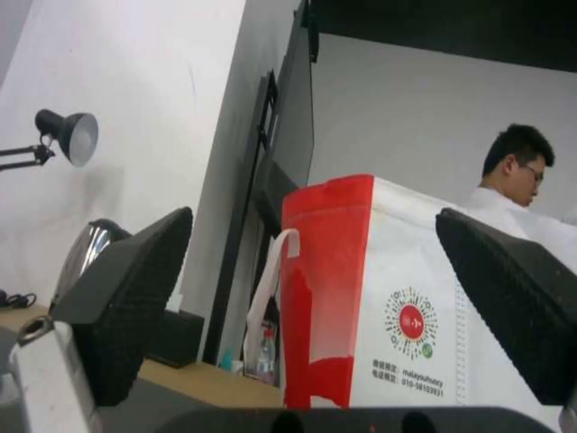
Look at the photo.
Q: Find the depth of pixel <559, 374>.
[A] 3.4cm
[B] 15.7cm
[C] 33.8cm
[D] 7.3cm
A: D
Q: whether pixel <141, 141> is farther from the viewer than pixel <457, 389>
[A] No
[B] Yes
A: B
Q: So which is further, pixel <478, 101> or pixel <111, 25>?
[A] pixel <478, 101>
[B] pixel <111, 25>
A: A
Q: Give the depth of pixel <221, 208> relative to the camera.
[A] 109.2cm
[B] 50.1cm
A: A
